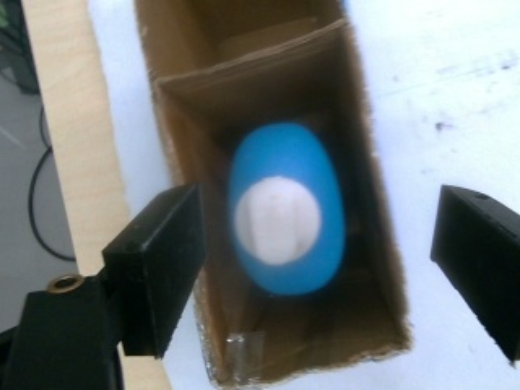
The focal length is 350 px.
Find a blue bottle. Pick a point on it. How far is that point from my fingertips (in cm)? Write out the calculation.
Where the fingertips would meet: at (314, 218), depth: about 11.4 cm
Blue bottle: at (288, 208), depth: about 12.7 cm
Ahead = object depth - fingertip depth = 12.7 - 11.4 = 1.3 cm
Right of the fingertips: about -0.8 cm
Down from the fingertips: about -0.3 cm
Distance = sqrt(ahead^2 + right^2 + down^2) = sqrt(1.3^2 + (-0.8)^2 + (-0.3)^2) = 1.6 cm
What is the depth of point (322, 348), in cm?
17.9
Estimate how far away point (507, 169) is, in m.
0.303
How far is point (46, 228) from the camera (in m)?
1.090
